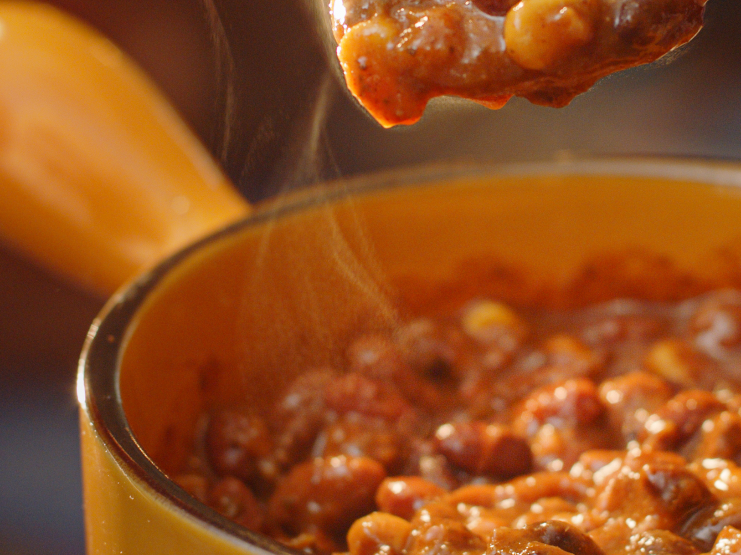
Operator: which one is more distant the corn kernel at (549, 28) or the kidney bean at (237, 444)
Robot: the kidney bean
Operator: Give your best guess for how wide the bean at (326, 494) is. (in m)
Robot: 0.009 meters
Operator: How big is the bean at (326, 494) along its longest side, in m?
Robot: 0.015 meters
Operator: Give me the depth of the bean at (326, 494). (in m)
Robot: 0.207 meters
